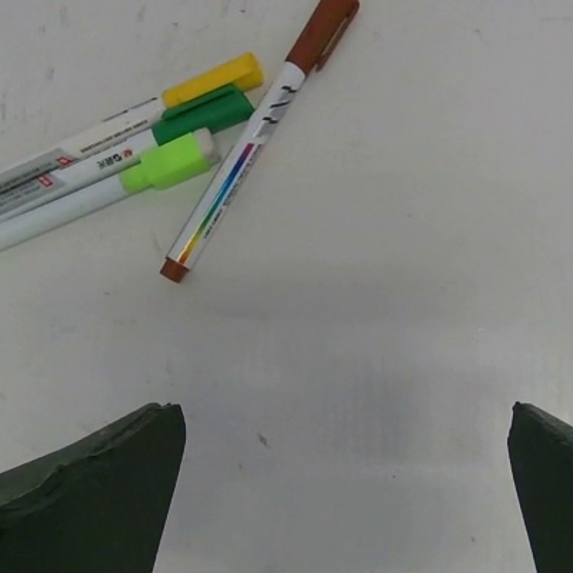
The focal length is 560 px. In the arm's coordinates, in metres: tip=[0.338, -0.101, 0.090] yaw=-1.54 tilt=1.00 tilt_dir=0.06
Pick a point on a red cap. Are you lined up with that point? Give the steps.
Red cap: at (330, 20)
Spot straight below the gripper: (354, 416)
Error right in the image ≈ -0.008 m
Error up in the image ≈ 0.158 m
Image right, in the arm's axes = (cos(yaw), sin(yaw)) = (cos(-1.54), sin(-1.54)) = (0.031, -1.000)
Image up, in the arm's axes = (-sin(yaw), cos(yaw)) = (1.000, 0.031)
Move = error right × image right + error up × image up = -0.008 × (0.031, -1.000) + 0.158 × (1.000, 0.031) = (0.158, 0.013) m
Target = tip + move = (0.338, -0.101) + (0.158, 0.013) = (0.496, -0.088) m
Distance to move = √(0.158² + 0.013²) = 0.159 m
Lined up (within 0.02 m)? 0.159 ≥ 0.02, so no
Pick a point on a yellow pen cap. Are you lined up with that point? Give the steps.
Yellow pen cap: at (242, 72)
Spot straight below the gripper: (354, 416)
Error right in the image ≈ -0.044 m
Error up in the image ≈ 0.136 m
Image right, in the arm's axes = (cos(yaw), sin(yaw)) = (cos(-1.54), sin(-1.54)) = (0.031, -1.000)
Image up, in the arm's axes = (-sin(yaw), cos(yaw)) = (1.000, 0.031)
Move = error right × image right + error up × image up = -0.044 × (0.031, -1.000) + 0.136 × (1.000, 0.031) = (0.135, 0.048) m
Target = tip + move = (0.338, -0.101) + (0.135, 0.048) = (0.473, -0.053) m
Distance to move = √(0.135² + 0.048²) = 0.143 m
Lined up (within 0.02 m)? 0.143 ≥ 0.02, so no
